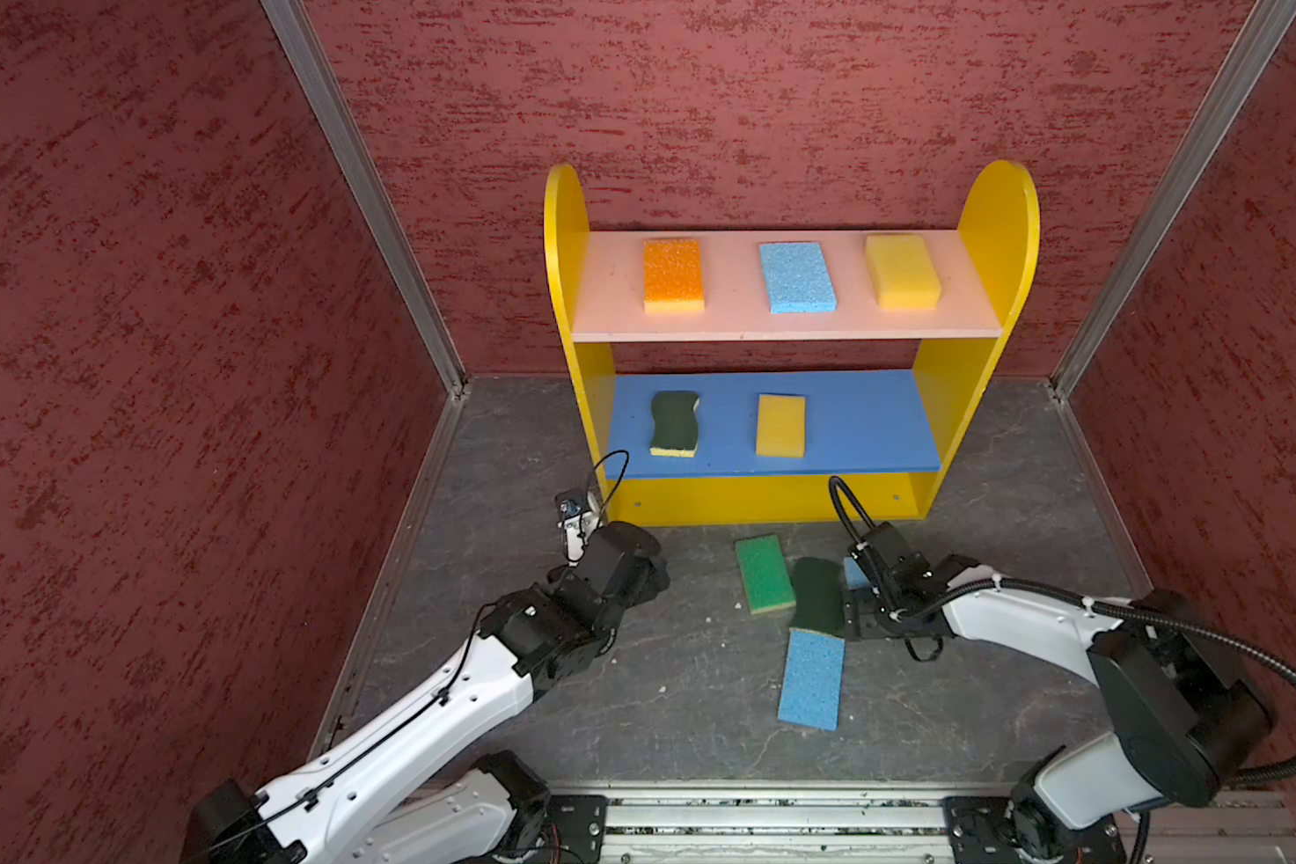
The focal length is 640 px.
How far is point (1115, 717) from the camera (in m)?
0.483
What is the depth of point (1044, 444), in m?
1.149
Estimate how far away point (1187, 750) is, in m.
0.441
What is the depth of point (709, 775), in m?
0.804
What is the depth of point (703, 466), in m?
0.932
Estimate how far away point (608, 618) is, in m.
0.590
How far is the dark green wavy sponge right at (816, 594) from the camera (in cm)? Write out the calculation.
Actual span ≈ 11.2 cm
Edges: (816, 558), (816, 630)
Apparent span = 630 − 558 = 72 px
Distance from the camera = focal length × actual span / apparent span = 640 × 11.2 / 72 = 99.6 cm
